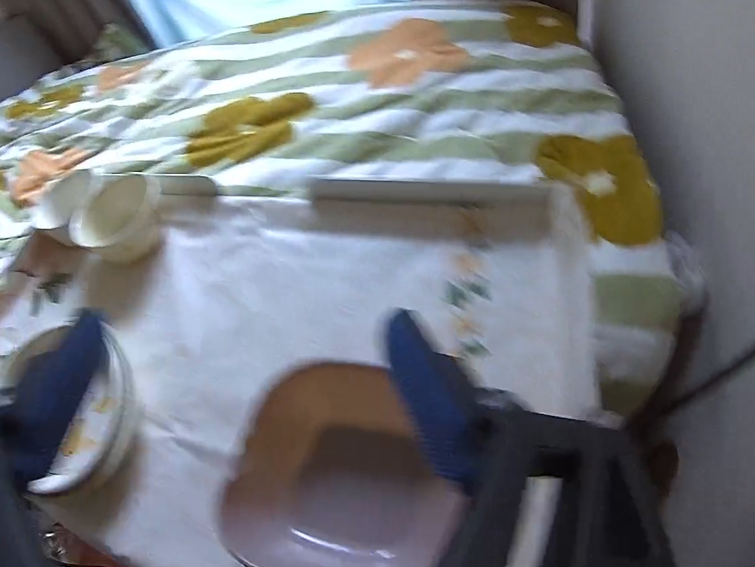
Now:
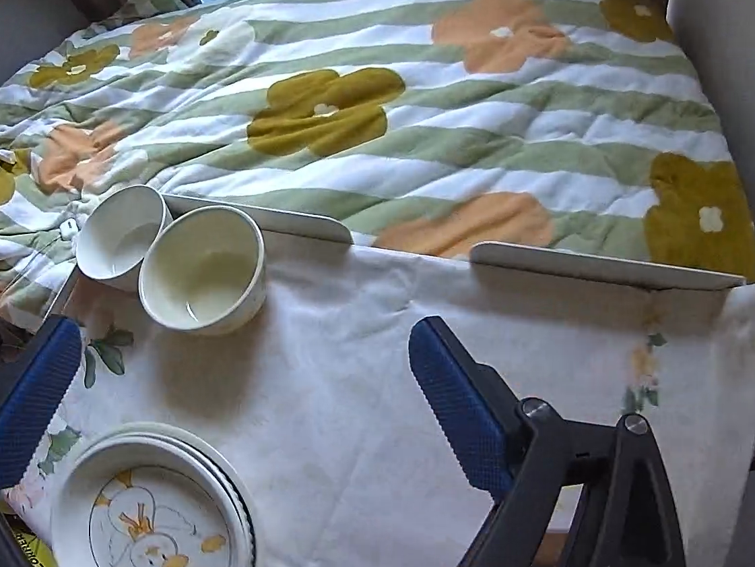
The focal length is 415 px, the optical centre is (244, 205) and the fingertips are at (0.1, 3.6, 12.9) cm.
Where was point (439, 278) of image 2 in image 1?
[283, 211]
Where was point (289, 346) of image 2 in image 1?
[174, 267]
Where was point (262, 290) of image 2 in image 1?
[157, 229]
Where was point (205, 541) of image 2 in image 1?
[101, 404]
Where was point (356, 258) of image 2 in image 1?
[223, 203]
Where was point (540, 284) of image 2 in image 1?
[369, 210]
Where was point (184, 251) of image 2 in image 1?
[110, 207]
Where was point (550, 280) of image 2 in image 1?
[378, 206]
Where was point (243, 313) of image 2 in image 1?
[139, 241]
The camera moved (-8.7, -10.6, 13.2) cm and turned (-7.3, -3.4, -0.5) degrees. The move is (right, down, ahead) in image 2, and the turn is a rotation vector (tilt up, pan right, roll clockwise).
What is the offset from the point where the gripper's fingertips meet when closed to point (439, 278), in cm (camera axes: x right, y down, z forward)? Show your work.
Match in image 1: (283, 211)
Lens distortion: too large to triangulate
Estimated depth ~ 29.9 cm
Right of the camera ~ 15.5 cm
Down from the camera ~ 5.8 cm
From the fingertips = (right, down, depth) - fingertips = (15.5, 5.8, 29.9) - (0.1, 3.6, 12.9) = (15.4, 2.2, 17.0) cm
Between the fingers? no
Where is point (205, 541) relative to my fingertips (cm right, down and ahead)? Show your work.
Match in image 1: (101, 404)
Lens distortion: too large to triangulate
Estimated depth ~ 22.6 cm
Right of the camera ~ -2.8 cm
Down from the camera ~ 24.3 cm
From the fingertips = (right, down, depth) - fingertips = (-2.8, 24.3, 22.6) - (0.1, 3.6, 12.9) = (-2.9, 20.7, 9.7) cm
Between the fingers? no
